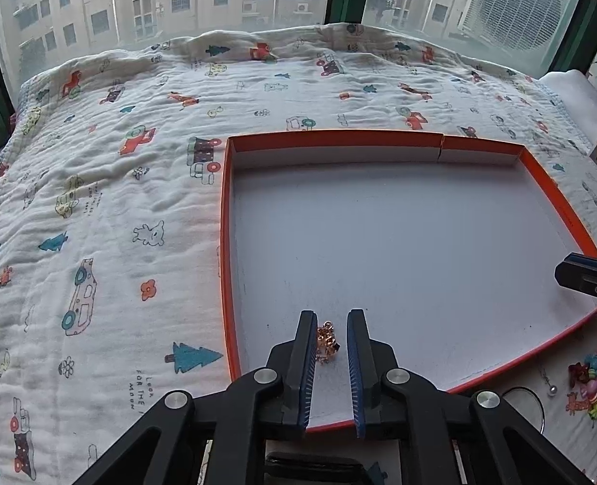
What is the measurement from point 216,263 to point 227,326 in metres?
0.06

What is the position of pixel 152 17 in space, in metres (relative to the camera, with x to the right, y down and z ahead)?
(-0.222, -0.319, 0.294)

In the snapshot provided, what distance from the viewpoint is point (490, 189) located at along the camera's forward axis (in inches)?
9.16

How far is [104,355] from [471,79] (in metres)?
0.58

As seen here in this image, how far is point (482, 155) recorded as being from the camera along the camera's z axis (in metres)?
0.24

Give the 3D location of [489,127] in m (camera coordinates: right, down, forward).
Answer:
(0.243, -0.152, 0.304)

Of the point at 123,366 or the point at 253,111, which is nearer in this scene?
the point at 123,366

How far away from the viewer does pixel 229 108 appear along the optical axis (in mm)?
272

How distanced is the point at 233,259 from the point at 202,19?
37.8 cm

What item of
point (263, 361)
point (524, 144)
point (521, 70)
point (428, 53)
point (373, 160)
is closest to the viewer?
point (263, 361)

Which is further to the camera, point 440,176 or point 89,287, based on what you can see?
point 440,176

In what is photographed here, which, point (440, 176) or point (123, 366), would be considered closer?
point (123, 366)

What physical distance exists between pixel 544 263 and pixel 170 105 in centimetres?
39.5

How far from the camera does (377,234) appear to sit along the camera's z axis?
19.5 cm

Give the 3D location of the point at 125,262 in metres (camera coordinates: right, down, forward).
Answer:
(-0.118, 0.013, 0.175)

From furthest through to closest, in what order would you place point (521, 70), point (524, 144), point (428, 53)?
1. point (521, 70)
2. point (428, 53)
3. point (524, 144)

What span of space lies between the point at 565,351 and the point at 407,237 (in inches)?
6.21

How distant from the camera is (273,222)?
0.646 ft

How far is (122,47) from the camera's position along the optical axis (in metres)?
0.31

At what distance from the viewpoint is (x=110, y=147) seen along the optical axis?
0.23 meters

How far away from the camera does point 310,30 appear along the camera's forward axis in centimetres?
34.1

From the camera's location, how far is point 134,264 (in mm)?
175

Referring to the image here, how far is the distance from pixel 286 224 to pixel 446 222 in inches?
4.73
